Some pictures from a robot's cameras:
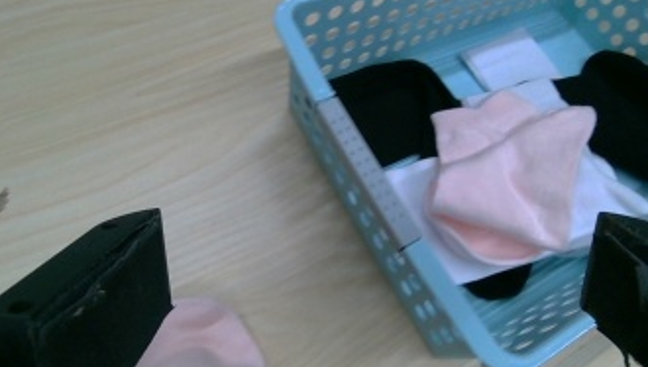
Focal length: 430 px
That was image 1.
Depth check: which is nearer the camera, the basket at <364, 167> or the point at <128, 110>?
basket at <364, 167>

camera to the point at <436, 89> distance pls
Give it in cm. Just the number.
29.7

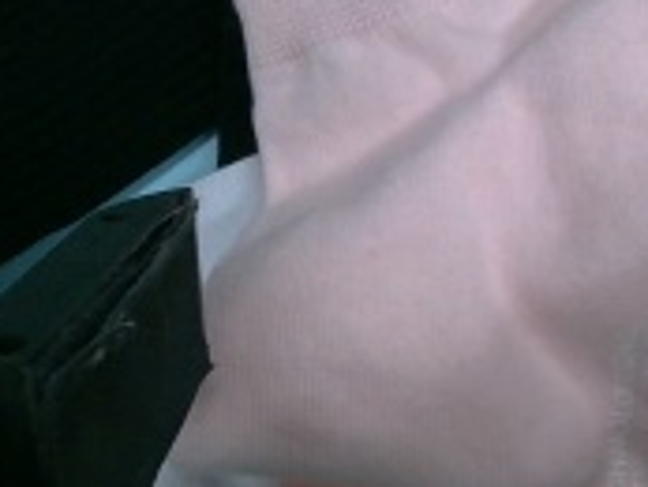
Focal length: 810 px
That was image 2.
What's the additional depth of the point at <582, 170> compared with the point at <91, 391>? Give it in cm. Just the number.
3.4

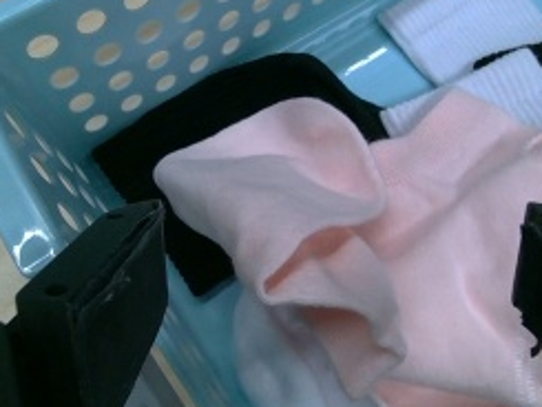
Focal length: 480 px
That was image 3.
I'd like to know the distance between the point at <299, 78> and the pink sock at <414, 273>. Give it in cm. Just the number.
9.0

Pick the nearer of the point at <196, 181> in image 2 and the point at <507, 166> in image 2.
point at <507, 166> in image 2

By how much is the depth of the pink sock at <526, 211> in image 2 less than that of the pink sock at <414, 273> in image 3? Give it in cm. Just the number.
4.3

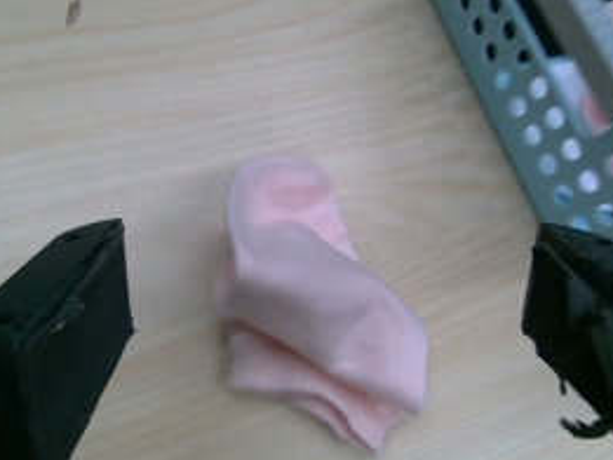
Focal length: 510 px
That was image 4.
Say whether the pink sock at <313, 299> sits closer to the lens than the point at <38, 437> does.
no

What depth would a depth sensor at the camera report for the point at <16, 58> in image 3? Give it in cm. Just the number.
13.3

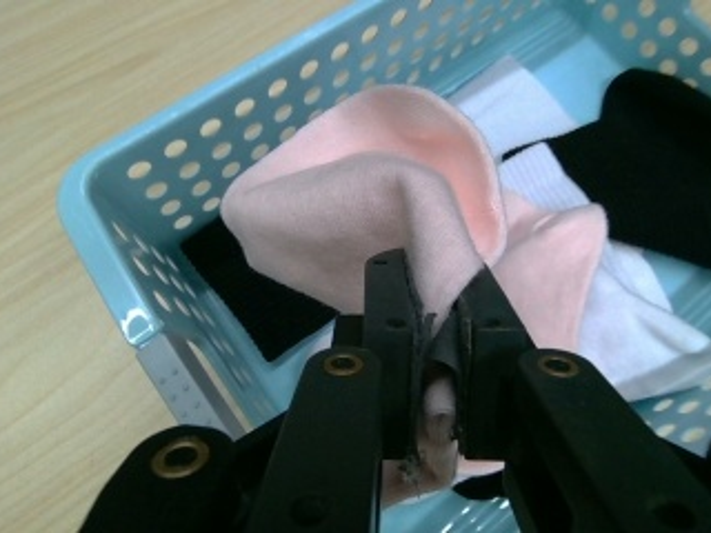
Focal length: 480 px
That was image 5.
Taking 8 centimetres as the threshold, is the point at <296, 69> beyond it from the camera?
yes

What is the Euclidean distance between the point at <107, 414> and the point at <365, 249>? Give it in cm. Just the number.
16.2

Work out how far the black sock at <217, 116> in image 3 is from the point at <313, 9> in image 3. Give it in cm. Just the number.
6.3

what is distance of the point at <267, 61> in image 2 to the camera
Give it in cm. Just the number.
13.1

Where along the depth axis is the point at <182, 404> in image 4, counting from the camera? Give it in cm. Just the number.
18.9

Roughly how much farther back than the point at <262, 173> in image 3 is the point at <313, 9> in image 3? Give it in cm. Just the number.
4.4

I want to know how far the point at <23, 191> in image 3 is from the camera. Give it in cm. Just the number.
11.1

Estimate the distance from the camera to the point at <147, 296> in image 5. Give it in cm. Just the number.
15.3

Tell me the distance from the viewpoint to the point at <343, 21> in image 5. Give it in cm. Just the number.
18.2

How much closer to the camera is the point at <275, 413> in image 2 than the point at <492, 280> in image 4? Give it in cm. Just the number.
12.2

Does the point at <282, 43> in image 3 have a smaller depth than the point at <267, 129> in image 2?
no

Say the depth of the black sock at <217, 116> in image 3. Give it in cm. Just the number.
19.4

